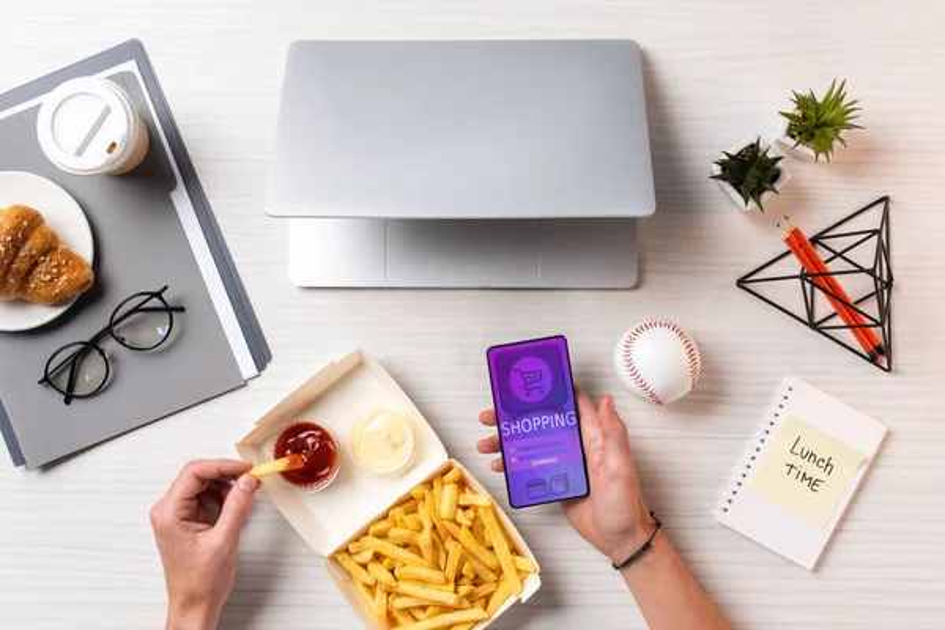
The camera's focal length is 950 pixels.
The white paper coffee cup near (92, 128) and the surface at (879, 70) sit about 0.705 meters from each other.
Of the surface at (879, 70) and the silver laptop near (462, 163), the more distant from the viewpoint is the surface at (879, 70).
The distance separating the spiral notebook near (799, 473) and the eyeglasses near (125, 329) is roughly 0.616 meters.
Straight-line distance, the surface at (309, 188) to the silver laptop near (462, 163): 0.121 meters.
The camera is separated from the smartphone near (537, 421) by 0.823 meters.
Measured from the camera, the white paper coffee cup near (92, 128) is 0.820 meters away.
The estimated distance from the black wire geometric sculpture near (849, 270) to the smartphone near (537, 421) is 0.311 meters.
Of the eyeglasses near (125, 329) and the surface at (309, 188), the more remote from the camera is the eyeglasses near (125, 329).
